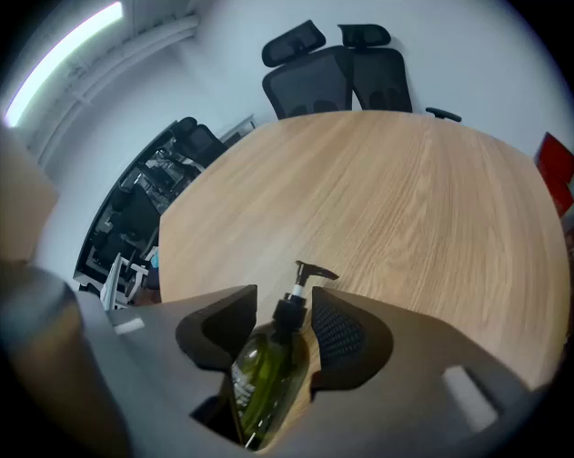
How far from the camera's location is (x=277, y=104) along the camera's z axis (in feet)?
1.924

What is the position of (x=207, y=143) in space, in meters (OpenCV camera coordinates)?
(-0.676, -0.729, 0.956)

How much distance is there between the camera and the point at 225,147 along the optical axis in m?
1.081

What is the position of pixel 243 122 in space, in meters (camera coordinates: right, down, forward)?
(-0.474, -1.154, 1.217)

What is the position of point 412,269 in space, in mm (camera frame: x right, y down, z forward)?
(132, 43, 112)

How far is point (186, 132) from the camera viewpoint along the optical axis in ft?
2.653

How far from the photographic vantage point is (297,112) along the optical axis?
57.8cm

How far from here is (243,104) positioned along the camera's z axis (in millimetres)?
1258

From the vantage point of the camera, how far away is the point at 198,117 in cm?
137.1

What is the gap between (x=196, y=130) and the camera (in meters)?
0.885

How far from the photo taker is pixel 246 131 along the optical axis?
58.12 inches

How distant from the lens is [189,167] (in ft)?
4.113
